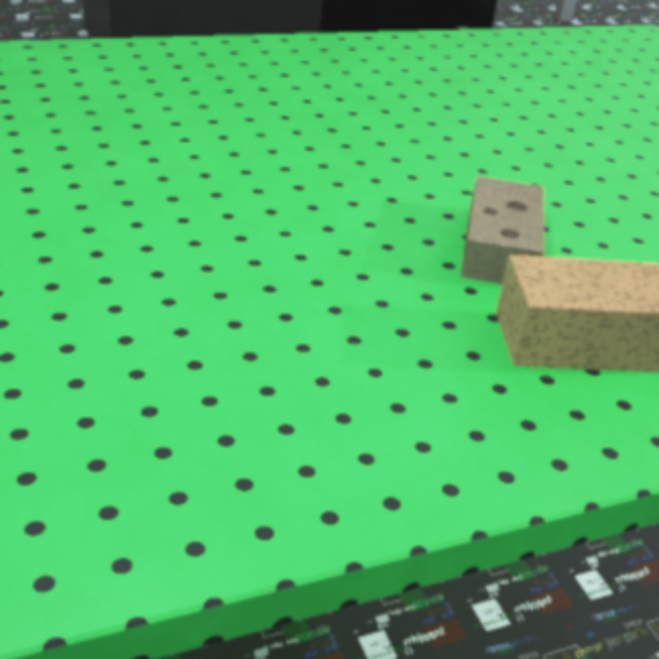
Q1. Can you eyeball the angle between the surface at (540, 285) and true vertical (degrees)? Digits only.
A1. 90

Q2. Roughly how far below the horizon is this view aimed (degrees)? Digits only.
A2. 35

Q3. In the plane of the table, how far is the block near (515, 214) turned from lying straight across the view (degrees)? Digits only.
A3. 79

